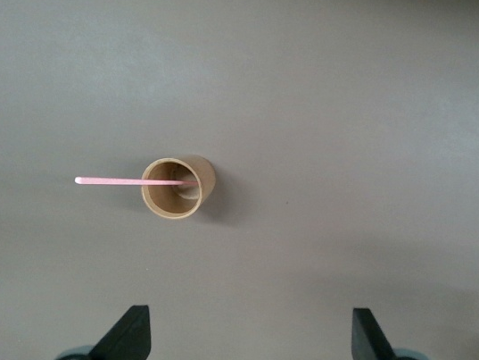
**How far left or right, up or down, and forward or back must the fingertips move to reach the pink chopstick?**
Left 0.196 m, up 0.046 m, forward 0.212 m.

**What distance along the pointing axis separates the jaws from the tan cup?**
~0.361 m.

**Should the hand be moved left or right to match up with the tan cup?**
Left.

